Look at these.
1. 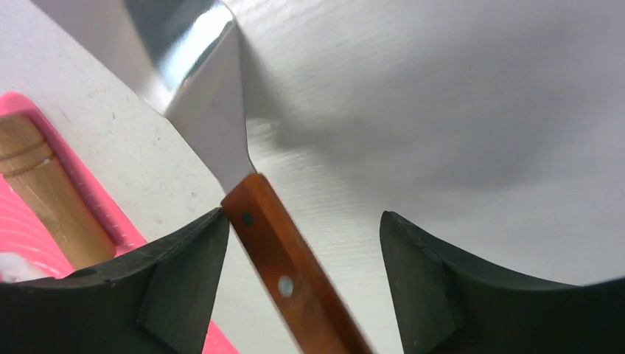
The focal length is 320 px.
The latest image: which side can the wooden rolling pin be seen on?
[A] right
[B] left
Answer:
B
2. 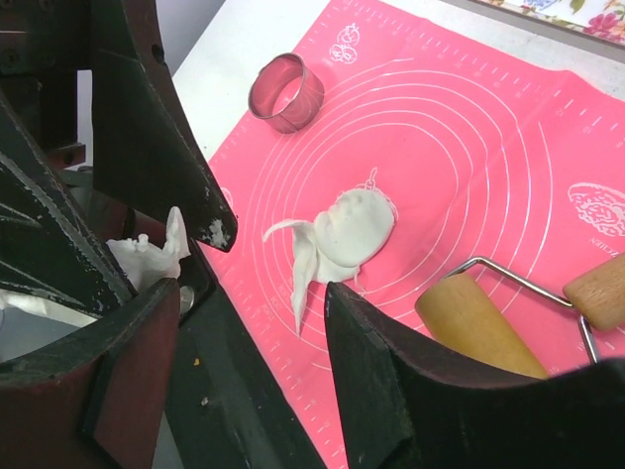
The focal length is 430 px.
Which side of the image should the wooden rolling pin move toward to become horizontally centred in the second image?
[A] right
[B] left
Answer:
B
